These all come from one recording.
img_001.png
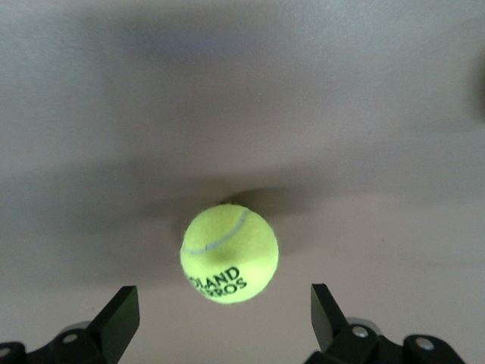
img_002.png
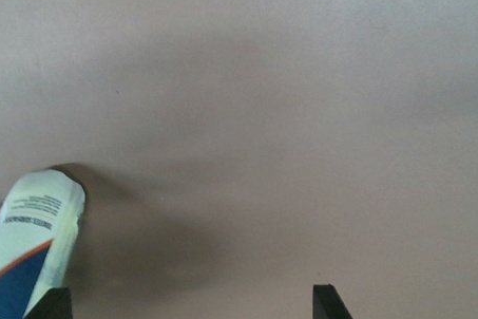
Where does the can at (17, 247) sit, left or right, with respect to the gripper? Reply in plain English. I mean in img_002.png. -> Pretty sure it's left.
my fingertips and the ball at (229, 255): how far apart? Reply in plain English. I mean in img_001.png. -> Around 2.2 centimeters to the ball at (229, 255).
